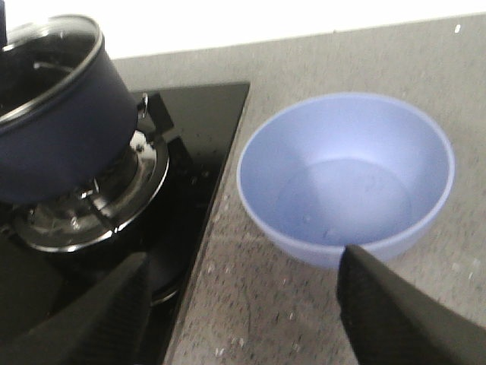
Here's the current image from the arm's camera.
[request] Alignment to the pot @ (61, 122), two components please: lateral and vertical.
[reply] Left 13.7 cm; up 0.8 cm.
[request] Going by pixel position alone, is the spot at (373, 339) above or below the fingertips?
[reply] Below.
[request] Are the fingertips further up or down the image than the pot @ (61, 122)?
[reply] Down.
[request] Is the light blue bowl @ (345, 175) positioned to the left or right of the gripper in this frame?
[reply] Right.
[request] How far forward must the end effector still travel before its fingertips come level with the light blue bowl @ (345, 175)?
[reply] 20.9 cm.
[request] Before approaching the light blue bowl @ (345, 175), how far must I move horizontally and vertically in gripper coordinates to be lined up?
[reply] Right 9.1 cm; down 4.5 cm.
